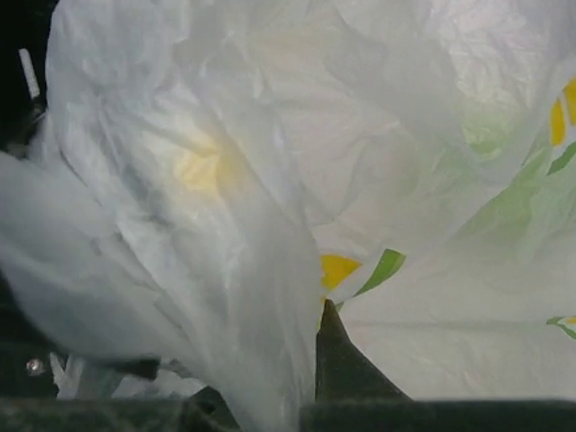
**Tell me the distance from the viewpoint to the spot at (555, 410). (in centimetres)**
3.2 cm

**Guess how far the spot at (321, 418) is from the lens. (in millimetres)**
33 mm

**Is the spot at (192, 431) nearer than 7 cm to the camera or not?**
Yes

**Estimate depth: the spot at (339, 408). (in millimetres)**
33 mm

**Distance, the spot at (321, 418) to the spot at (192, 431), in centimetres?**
1.2 cm

